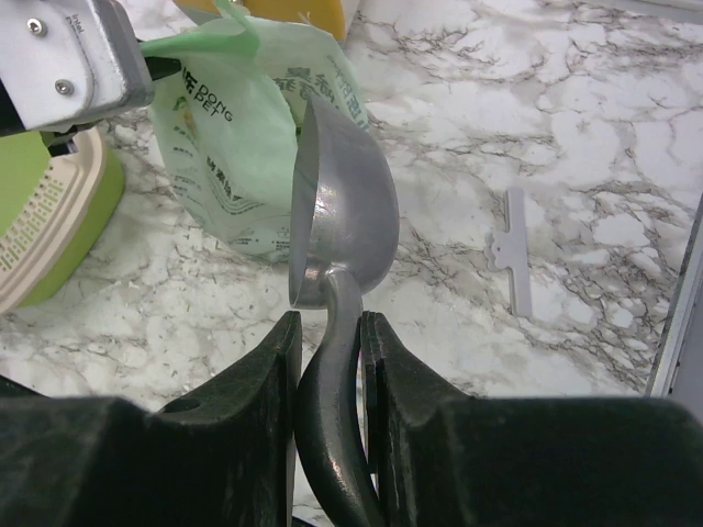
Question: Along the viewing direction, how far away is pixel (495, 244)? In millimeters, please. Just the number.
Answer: 496

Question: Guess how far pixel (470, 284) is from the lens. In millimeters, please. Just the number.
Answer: 503

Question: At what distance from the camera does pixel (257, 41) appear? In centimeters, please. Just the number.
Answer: 27.5

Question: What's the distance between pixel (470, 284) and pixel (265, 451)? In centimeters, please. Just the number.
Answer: 45.0

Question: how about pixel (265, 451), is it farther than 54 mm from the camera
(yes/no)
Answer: yes

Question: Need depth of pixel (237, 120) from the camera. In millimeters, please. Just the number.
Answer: 311

